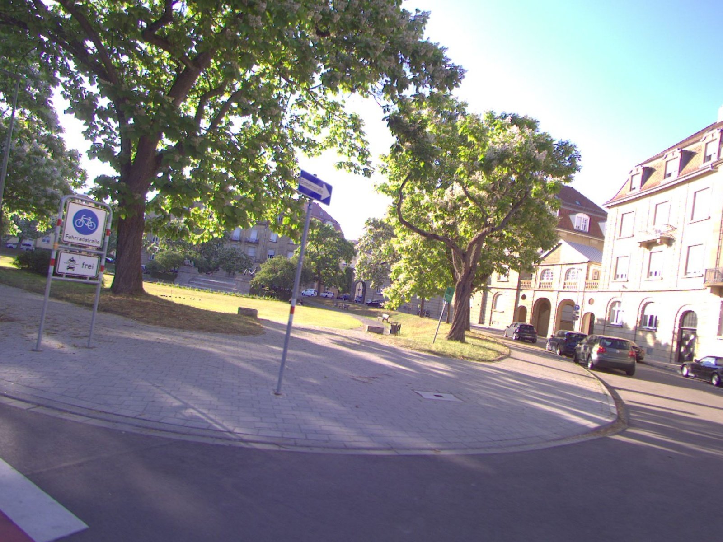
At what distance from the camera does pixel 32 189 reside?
21138mm

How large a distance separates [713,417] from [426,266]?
53.7ft

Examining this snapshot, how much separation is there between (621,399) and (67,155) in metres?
31.2

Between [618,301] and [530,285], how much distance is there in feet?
50.7

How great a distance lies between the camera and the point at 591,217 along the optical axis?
6391 cm

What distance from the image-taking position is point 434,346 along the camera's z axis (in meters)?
14.2

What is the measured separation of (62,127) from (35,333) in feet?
85.8

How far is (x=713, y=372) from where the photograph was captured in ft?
66.2

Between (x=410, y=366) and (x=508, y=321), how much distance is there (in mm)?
53100

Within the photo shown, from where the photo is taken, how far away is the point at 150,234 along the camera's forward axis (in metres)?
17.7

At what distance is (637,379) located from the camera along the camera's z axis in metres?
17.2

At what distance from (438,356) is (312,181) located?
8.21 meters

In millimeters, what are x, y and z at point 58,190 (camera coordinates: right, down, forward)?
(-17241, -4416, 25929)

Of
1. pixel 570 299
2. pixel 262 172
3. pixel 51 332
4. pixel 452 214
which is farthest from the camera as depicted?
pixel 570 299

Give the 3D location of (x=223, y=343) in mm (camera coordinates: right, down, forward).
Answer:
(-2815, 1439, 9175)

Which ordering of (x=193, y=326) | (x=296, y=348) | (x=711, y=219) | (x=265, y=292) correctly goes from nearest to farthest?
(x=296, y=348), (x=193, y=326), (x=711, y=219), (x=265, y=292)

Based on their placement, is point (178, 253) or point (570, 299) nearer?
point (570, 299)

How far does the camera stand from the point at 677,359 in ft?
108

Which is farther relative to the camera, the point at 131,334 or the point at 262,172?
the point at 262,172

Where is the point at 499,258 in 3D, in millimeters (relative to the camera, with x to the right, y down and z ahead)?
(8205, -727, 26283)

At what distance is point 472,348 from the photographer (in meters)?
16.3

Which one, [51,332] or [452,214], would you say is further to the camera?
[452,214]

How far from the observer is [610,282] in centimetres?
4280
